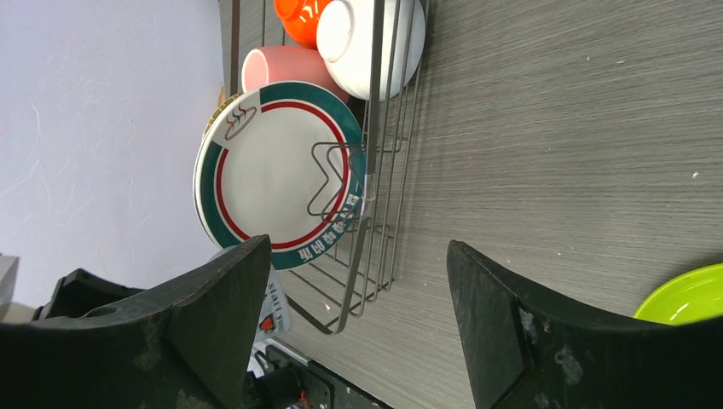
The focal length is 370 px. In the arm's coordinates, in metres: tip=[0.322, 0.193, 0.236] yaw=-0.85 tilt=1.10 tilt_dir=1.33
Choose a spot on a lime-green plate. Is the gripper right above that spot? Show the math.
Lime-green plate: at (686, 300)
Going straight down, the gripper lands at: (565, 216)
Error right in the picture ≈ 0.078 m
Error up in the picture ≈ -0.049 m
Picture right, in the arm's axes = (cos(yaw), sin(yaw)) = (cos(-0.85), sin(-0.85)) = (0.660, -0.751)
Picture up, in the arm's axes = (-sin(yaw), cos(yaw)) = (0.751, 0.660)
Move = error right × picture right + error up × picture up = 0.078 × (0.660, -0.751) + (-0.049) × (0.751, 0.660) = (0.015, -0.091) m
Target = tip + move = (0.322, 0.193) + (0.015, -0.091) = (0.337, 0.102) m
Distance to move = √(0.015² + (-0.091)²) = 0.092 m
Lined up (within 0.02 m)? 0.092 ≥ 0.02, so no
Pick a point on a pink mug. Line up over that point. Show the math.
Pink mug: at (282, 63)
Going straight down, the gripper lands at: (565, 216)
Error right in the picture ≈ -0.233 m
Error up in the picture ≈ 0.149 m
Picture right, in the arm's axes = (cos(yaw), sin(yaw)) = (cos(-0.85), sin(-0.85)) = (0.660, -0.751)
Picture up, in the arm's axes = (-sin(yaw), cos(yaw)) = (0.751, 0.660)
Move = error right × picture right + error up × picture up = -0.233 × (0.660, -0.751) + 0.149 × (0.751, 0.660) = (-0.042, 0.273) m
Target = tip + move = (0.322, 0.193) + (-0.042, 0.273) = (0.280, 0.466) m
Distance to move = √((-0.042)² + 0.273²) = 0.276 m
Already lined up (within 0.02 m)? 0.276 ≥ 0.02, so no
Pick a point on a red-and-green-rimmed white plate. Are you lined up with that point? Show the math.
Red-and-green-rimmed white plate: at (259, 178)
Going straight down, the gripper lands at: (565, 216)
Error right in the picture ≈ -0.239 m
Error up in the picture ≈ 0.030 m
Picture right, in the arm's axes = (cos(yaw), sin(yaw)) = (cos(-0.85), sin(-0.85)) = (0.660, -0.751)
Picture up, in the arm's axes = (-sin(yaw), cos(yaw)) = (0.751, 0.660)
Move = error right × picture right + error up × picture up = -0.239 × (0.660, -0.751) + 0.030 × (0.751, 0.660) = (-0.135, 0.199) m
Target = tip + move = (0.322, 0.193) + (-0.135, 0.199) = (0.187, 0.392) m
Distance to move = √((-0.135)² + 0.199²) = 0.240 m
Lined up (within 0.02 m)? 0.240 ≥ 0.02, so no
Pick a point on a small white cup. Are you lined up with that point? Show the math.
Small white cup: at (344, 29)
Going straight down, the gripper lands at: (565, 216)
Error right in the picture ≈ -0.157 m
Error up in the picture ≈ 0.166 m
Picture right, in the arm's axes = (cos(yaw), sin(yaw)) = (cos(-0.85), sin(-0.85)) = (0.660, -0.751)
Picture up, in the arm's axes = (-sin(yaw), cos(yaw)) = (0.751, 0.660)
Move = error right × picture right + error up × picture up = -0.157 × (0.660, -0.751) + 0.166 × (0.751, 0.660) = (0.021, 0.227) m
Target = tip + move = (0.322, 0.193) + (0.021, 0.227) = (0.343, 0.420) m
Distance to move = √(0.021² + 0.227²) = 0.228 m
Lined up (within 0.02 m)? 0.228 ≥ 0.02, so no
